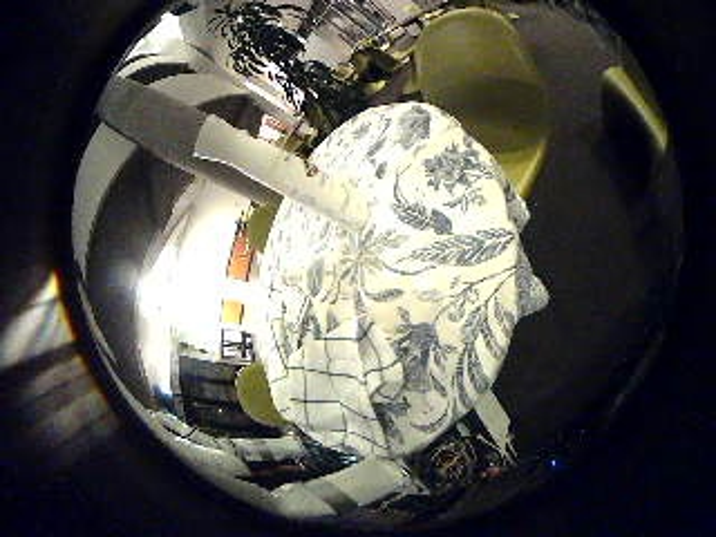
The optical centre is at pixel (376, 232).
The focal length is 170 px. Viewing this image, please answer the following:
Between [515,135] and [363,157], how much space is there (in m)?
0.454

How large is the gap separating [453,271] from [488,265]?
0.116ft

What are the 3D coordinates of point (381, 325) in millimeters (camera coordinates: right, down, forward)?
(2, 120, 187)

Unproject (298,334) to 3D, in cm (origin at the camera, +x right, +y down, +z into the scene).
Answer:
(-17.3, 22.9, 29.7)

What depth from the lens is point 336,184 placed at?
0.235 m

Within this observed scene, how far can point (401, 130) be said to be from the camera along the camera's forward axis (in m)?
0.285

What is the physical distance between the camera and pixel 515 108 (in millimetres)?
325

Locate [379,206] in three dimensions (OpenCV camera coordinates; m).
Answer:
(-0.001, -0.030, 0.259)

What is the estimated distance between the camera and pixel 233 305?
3.364m

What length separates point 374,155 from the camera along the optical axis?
31.5 centimetres

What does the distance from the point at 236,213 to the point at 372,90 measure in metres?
4.496

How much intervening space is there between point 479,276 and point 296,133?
3228mm

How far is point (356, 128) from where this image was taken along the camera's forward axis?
16.69 inches

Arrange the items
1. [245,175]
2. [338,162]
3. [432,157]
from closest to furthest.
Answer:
1. [432,157]
2. [338,162]
3. [245,175]

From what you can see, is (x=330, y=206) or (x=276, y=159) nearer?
(x=276, y=159)

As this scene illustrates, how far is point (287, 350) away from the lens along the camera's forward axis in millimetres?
248

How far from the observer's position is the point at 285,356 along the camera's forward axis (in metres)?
0.229

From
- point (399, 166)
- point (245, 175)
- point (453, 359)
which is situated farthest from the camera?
point (245, 175)

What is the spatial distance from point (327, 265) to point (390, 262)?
0.482 ft

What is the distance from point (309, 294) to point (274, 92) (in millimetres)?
5215

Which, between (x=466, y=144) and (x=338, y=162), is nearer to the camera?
(x=466, y=144)

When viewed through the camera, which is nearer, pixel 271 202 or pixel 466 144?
pixel 466 144

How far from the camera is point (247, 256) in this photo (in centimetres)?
380.8
